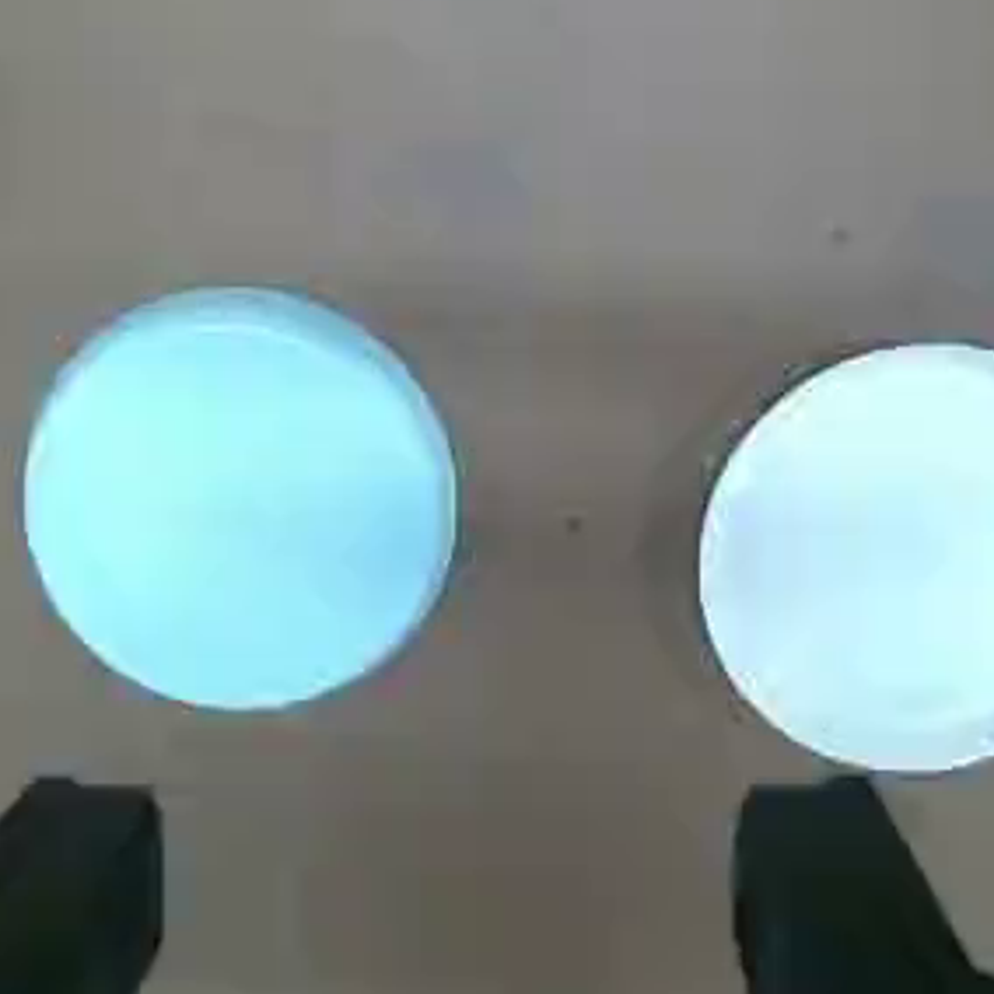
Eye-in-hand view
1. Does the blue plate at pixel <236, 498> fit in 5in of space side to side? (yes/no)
No
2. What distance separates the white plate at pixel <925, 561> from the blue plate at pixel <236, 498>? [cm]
Around 28.6cm
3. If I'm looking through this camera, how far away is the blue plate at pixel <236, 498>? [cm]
Around 53.7cm
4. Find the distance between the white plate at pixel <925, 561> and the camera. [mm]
Around 570mm
